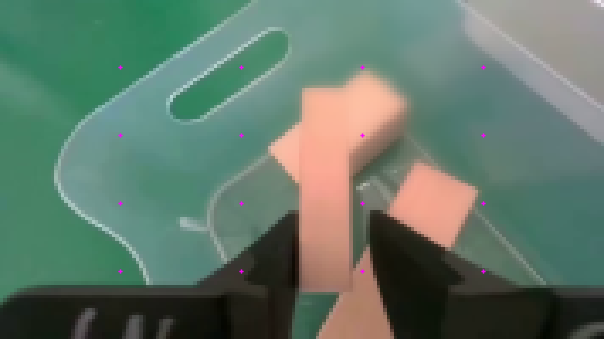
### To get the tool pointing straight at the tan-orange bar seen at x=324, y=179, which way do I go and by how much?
Just 0.2 inches to the left and 0.8 inches up.

